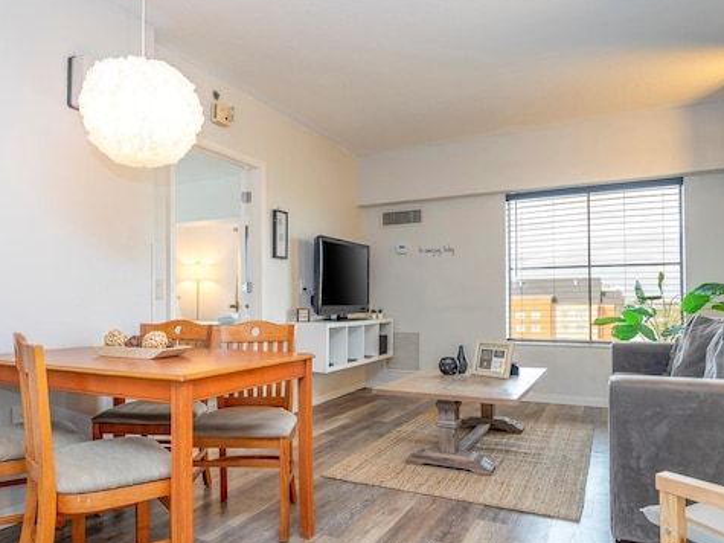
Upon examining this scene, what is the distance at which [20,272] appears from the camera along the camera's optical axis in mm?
2362

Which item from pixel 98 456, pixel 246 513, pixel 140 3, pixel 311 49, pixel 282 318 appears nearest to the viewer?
pixel 98 456

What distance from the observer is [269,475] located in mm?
2976

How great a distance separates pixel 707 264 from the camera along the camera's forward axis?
4856 millimetres

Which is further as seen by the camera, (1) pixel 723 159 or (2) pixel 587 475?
(1) pixel 723 159

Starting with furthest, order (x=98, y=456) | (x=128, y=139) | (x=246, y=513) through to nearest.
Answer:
(x=246, y=513), (x=128, y=139), (x=98, y=456)

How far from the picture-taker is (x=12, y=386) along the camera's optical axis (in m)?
2.32

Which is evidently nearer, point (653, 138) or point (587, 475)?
point (587, 475)

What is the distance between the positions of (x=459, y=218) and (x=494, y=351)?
231 cm

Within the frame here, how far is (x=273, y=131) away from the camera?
4.66 m

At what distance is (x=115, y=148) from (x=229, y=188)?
4.81 m

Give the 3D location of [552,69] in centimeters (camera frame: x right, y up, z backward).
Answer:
(140, 149, -402)

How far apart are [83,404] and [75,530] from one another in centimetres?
98

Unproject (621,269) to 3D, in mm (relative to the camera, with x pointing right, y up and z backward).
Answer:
(2513, 16, -5252)

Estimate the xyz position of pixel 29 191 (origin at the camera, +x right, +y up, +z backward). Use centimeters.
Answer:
(-161, 39, -243)

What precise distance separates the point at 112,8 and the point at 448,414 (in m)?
3.11

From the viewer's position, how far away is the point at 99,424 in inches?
91.4

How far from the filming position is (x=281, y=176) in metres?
4.76

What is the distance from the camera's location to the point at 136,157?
2.14m

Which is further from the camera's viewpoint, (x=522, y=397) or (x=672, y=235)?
(x=672, y=235)

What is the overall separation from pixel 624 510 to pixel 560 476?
92 centimetres

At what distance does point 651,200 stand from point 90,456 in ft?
17.2

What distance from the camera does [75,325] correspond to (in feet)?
8.52
